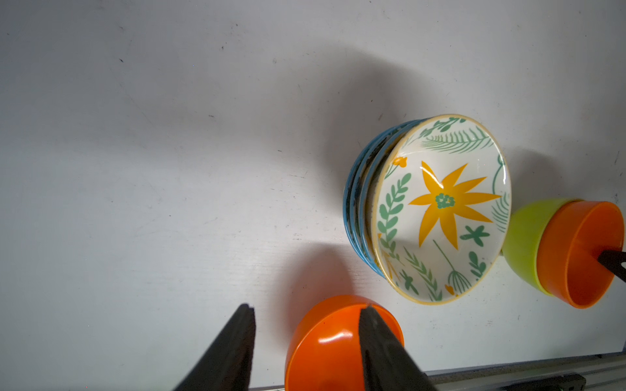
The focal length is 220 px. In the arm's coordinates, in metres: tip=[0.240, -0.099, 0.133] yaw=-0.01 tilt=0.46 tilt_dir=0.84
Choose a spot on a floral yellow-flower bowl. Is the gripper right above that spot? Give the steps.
Floral yellow-flower bowl: at (442, 190)
Spot straight below the gripper: (270, 231)
Offset right in the image ≈ 0.145 m
Offset up in the image ≈ 0.036 m
Image right, in the arm's axes = (cos(yaw), sin(yaw)) = (cos(-0.01), sin(-0.01)) = (1.000, -0.010)
Image up, in the arm's axes = (-sin(yaw), cos(yaw)) = (0.010, 1.000)
Move = offset right · image right + offset up · image up = 0.145 · (1.000, -0.010) + 0.036 · (0.010, 1.000) = (0.145, 0.035) m
New position = tip + move = (0.240, -0.099) + (0.145, 0.035) = (0.385, -0.064) m
Length of the move = √(0.145² + 0.035²) = 0.149 m
Lined up (within 0.02 m)? 0.149 ≥ 0.02, so no
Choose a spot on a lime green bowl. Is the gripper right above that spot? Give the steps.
Lime green bowl: at (531, 219)
Spot straight below the gripper: (270, 231)
Offset right in the image ≈ 0.295 m
Offset up in the image ≈ -0.003 m
Image right, in the arm's axes = (cos(yaw), sin(yaw)) = (cos(-0.01), sin(-0.01)) = (1.000, -0.010)
Image up, in the arm's axes = (-sin(yaw), cos(yaw)) = (0.010, 1.000)
Move = offset right · image right + offset up · image up = 0.295 · (1.000, -0.010) + (-0.003) · (0.010, 1.000) = (0.295, -0.006) m
New position = tip + move = (0.240, -0.099) + (0.295, -0.006) = (0.535, -0.105) m
Length of the move = √(0.295² + (-0.006)²) = 0.295 m
Lined up (within 0.02 m)? 0.295 ≥ 0.02, so no
